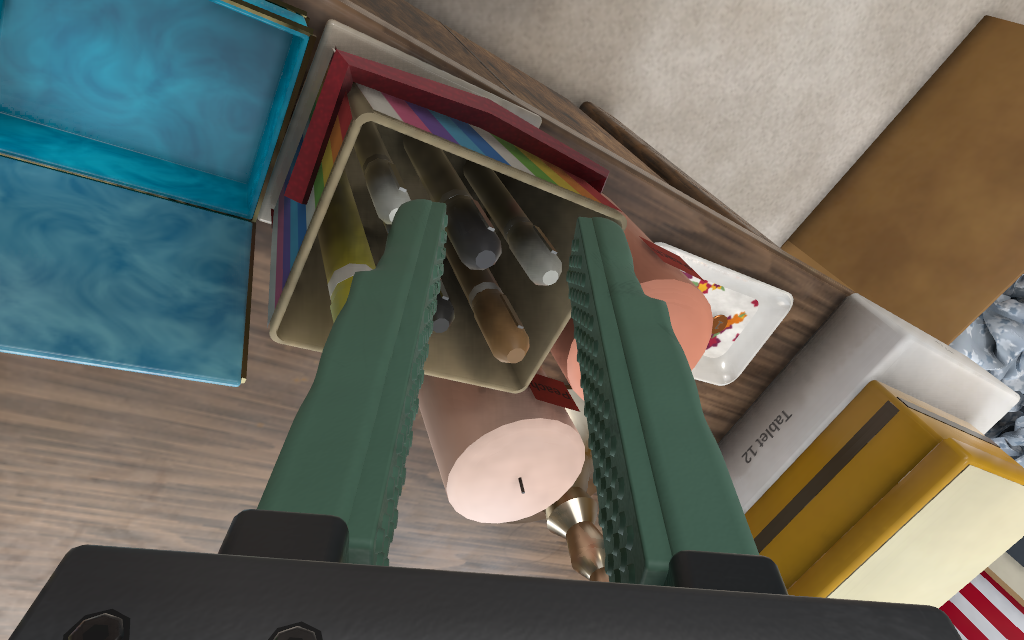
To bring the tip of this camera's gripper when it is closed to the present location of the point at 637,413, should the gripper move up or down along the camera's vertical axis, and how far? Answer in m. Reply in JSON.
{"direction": "down", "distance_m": 0.033}

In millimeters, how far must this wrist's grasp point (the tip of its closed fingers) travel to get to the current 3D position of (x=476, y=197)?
268

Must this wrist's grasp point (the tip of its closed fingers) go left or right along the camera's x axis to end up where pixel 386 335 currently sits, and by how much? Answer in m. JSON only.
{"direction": "left", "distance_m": 0.019}

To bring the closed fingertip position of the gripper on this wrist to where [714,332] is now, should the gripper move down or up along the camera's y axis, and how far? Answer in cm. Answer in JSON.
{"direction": "down", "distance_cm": 3.0}

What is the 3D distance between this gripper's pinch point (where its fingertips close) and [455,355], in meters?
0.198

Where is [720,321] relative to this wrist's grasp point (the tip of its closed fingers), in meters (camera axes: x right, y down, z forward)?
(0.173, 0.020, 0.403)

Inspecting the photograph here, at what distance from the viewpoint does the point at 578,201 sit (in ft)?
1.009

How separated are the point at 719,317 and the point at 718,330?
0.014m

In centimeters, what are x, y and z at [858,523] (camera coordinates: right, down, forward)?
(27.0, 15.9, 53.7)

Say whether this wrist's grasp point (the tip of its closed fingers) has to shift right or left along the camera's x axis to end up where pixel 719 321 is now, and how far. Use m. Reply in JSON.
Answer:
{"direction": "right", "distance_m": 0.172}

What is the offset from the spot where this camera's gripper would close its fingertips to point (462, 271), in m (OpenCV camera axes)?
(-0.026, -0.007, 0.205)

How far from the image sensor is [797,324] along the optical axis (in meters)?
0.613

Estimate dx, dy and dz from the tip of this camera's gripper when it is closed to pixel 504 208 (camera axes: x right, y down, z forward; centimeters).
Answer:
(-0.3, -3.9, 19.2)

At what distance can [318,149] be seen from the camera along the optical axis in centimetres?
28.8

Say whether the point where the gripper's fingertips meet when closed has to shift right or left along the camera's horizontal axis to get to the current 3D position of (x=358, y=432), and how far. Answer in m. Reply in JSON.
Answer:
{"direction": "left", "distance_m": 0.019}

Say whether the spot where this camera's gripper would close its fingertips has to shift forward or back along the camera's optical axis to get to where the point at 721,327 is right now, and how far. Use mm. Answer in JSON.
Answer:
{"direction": "forward", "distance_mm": 407}

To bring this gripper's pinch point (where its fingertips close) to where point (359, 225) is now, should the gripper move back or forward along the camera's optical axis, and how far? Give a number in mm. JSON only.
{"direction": "forward", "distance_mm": 155}

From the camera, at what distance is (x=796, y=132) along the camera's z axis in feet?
4.800
